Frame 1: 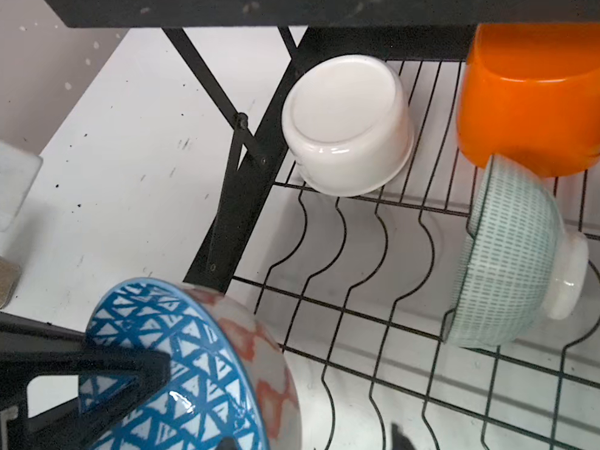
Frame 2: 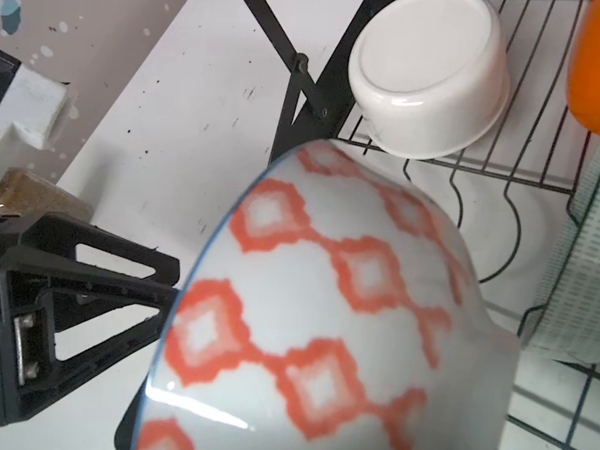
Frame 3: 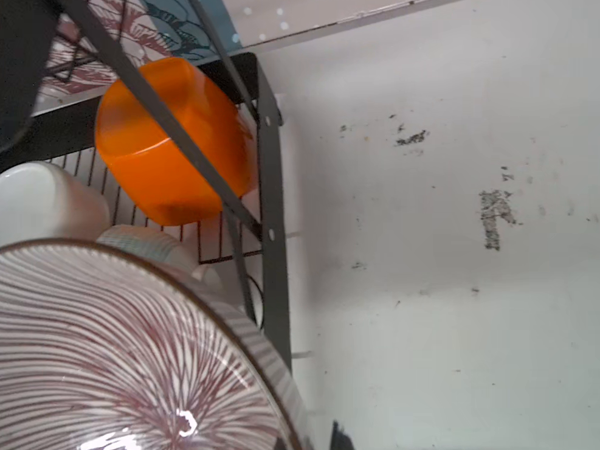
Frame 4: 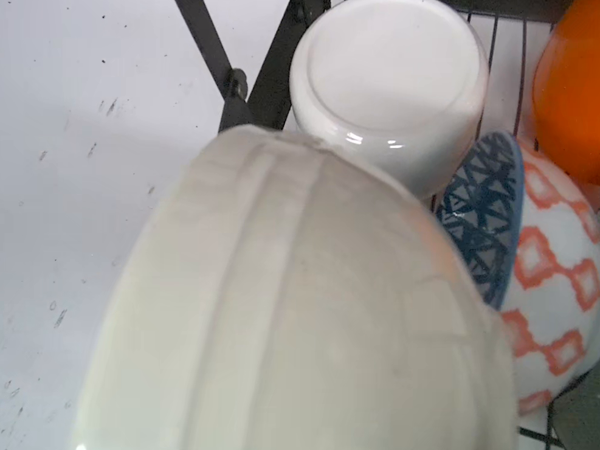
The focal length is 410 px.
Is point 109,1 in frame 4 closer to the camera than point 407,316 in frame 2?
No.
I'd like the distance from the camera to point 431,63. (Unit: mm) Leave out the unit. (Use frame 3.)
373
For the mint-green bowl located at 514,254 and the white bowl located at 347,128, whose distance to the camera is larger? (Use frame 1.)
white bowl
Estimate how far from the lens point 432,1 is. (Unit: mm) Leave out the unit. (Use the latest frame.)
216
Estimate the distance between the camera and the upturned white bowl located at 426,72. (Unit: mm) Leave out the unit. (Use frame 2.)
256
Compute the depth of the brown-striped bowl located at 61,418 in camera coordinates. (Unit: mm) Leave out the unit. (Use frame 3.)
126
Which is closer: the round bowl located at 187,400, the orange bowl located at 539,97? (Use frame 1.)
round bowl
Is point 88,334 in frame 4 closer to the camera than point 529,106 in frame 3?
Yes.
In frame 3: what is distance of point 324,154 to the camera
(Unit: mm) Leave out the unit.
366
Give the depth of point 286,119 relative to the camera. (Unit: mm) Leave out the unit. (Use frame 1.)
332
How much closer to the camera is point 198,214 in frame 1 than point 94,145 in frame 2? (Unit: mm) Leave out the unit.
129
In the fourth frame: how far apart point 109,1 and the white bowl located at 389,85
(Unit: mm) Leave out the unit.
303
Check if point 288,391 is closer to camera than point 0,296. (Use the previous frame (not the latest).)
Yes.
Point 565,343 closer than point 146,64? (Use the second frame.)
Yes.
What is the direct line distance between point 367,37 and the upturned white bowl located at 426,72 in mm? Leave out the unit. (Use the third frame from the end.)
58
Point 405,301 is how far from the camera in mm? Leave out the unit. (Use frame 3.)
293
